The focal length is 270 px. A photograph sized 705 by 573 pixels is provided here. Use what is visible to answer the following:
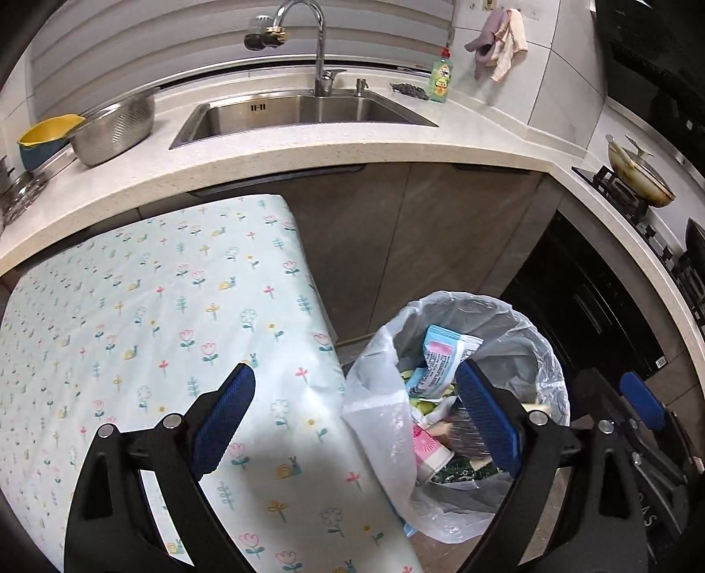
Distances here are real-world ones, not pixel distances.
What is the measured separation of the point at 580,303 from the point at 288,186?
2.822 ft

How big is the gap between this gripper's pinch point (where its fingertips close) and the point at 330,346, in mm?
119

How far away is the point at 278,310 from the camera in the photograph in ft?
0.84

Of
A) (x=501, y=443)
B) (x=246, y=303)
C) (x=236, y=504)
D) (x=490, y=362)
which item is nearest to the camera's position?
(x=501, y=443)

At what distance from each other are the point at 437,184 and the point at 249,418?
55.0 cm

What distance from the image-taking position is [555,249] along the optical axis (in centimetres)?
67.8

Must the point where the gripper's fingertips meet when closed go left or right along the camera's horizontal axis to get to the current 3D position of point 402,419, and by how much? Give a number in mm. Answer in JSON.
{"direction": "right", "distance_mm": 34}

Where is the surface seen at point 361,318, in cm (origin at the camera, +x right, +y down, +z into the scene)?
(2.4, 10.2, 86.8)

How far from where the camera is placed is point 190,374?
7.99 inches

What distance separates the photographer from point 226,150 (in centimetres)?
34.9

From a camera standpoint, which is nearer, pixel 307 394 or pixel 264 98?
pixel 307 394

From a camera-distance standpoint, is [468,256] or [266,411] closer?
[266,411]

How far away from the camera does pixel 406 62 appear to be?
0.79 m

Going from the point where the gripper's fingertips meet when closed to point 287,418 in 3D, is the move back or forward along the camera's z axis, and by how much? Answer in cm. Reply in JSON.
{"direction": "forward", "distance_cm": 6.2}

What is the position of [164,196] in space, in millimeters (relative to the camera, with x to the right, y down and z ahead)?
(-293, -138, 327)

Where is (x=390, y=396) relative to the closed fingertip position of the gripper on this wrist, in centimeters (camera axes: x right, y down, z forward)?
(2.6, 4.2, 4.8)

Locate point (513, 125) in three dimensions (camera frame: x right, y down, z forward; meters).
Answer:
(0.526, -0.526, 0.659)

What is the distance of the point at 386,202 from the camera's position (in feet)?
1.75

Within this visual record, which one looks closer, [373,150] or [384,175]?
[373,150]

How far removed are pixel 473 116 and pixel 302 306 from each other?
882mm

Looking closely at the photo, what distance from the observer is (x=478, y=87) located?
2.379 feet

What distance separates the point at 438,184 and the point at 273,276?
1.404ft

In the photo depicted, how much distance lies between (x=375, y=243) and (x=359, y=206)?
126 millimetres

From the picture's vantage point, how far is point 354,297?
761 millimetres

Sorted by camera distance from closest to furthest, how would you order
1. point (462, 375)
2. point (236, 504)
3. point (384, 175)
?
point (462, 375)
point (236, 504)
point (384, 175)

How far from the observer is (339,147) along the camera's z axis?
0.39 metres

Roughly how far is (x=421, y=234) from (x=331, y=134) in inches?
13.72
